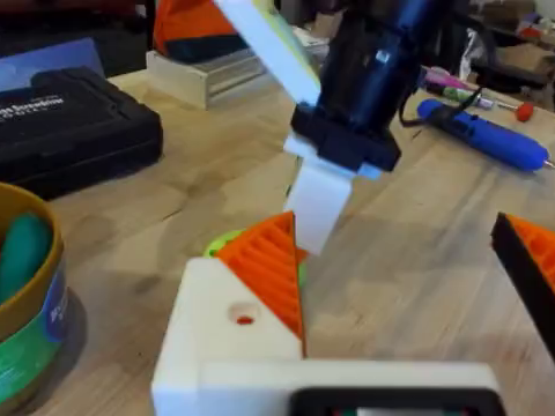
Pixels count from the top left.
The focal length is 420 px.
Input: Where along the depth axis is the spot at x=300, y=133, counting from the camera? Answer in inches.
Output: 9.7 in
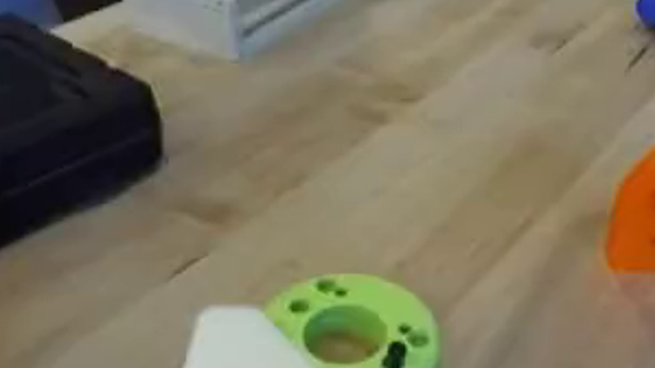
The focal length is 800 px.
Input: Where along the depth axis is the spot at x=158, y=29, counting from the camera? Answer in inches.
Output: 26.3 in
